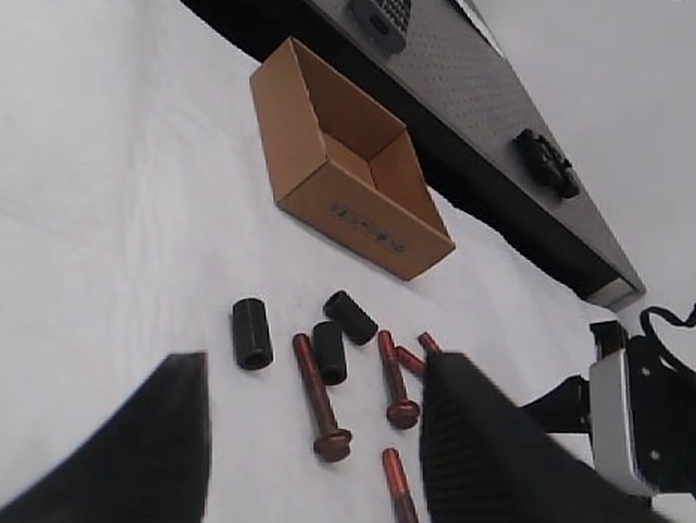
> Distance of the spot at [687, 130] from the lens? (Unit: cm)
approximately 105.7 cm
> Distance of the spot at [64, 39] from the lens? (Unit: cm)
approximately 39.5 cm
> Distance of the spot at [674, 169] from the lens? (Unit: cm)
approximately 105.1 cm
